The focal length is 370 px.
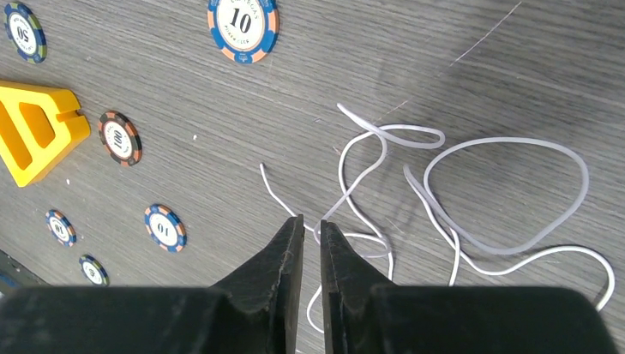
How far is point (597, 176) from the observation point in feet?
0.450

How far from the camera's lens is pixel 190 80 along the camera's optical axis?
21.2 cm

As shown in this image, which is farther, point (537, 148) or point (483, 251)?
point (483, 251)

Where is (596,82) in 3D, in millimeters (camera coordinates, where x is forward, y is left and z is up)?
(127, -99, 33)

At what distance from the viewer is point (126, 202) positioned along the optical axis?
296mm

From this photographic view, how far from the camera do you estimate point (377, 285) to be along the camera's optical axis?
80 millimetres

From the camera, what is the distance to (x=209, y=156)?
0.230 metres

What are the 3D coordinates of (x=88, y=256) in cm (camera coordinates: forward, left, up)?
(36.5, 22.1, -7.9)

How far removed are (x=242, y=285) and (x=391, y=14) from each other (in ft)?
0.400

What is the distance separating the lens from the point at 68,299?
0.111 feet

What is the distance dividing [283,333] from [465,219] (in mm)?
118

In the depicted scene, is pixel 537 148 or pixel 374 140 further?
pixel 374 140

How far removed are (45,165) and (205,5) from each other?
212 mm

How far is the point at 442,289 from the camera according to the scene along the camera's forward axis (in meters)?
0.034

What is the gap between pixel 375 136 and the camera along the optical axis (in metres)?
0.174

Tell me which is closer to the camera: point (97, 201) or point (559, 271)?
point (559, 271)

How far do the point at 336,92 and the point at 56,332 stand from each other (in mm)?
155

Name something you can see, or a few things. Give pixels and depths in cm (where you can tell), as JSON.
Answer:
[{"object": "loose white cable", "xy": [509, 140]}, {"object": "yellow triangle", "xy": [25, 129], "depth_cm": 29.1}]
